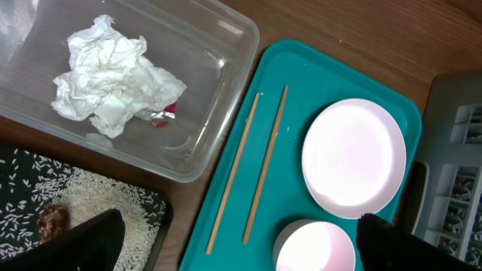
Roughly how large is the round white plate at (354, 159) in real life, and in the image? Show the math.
Physical span ~ 18.7 cm
Edge pixels: (353, 98), (353, 218)
Apparent span = 218 - 98 = 120 px
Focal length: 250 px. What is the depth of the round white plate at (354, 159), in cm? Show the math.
Distance from the camera = focal length * physical span / apparent span = 250 * 18.7 / 120 = 39.0 cm
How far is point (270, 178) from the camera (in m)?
0.36
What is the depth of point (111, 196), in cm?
31.3
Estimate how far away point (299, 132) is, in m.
0.38
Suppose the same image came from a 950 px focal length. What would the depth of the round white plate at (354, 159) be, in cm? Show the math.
Distance from the camera = focal length * physical span / apparent span = 950 * 18.7 / 120 = 148.0 cm
